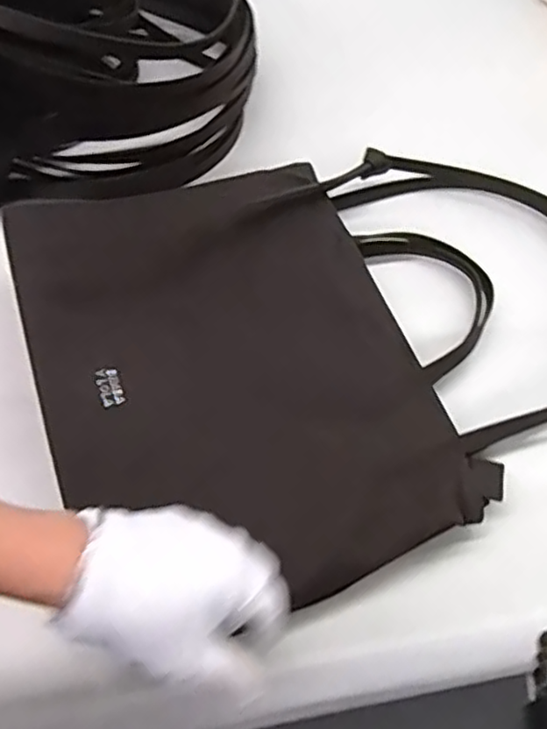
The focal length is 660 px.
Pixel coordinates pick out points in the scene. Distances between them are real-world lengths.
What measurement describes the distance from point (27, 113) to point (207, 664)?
49.4cm

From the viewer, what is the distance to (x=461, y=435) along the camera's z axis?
52.6 centimetres

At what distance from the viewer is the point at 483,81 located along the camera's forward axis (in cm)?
75.3

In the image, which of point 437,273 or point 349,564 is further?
point 437,273

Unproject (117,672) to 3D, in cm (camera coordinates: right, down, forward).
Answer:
(-10.3, 20.8, 47.6)

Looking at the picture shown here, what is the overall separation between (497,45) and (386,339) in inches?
18.52

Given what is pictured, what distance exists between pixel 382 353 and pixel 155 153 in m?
0.31

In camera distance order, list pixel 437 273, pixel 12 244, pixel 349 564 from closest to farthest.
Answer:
pixel 349 564 < pixel 12 244 < pixel 437 273

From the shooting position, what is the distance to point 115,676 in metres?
0.47

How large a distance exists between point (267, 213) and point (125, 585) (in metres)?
0.38

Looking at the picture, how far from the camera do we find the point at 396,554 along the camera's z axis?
1.617 ft

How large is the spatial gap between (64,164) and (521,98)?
514mm

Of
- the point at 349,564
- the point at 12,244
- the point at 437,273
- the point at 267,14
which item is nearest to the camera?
the point at 349,564

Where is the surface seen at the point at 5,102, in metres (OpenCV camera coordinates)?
(-0.232, -0.232, 0.596)

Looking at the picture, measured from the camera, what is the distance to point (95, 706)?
1.545 ft

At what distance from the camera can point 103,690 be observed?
472 millimetres

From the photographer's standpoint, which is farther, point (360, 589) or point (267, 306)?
point (267, 306)

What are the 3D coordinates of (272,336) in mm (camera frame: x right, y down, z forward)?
(1, -25, 577)

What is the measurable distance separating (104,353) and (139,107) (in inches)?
9.83

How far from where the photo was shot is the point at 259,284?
594 millimetres

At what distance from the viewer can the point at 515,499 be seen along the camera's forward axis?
1.721 ft

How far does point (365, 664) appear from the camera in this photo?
1.549 feet
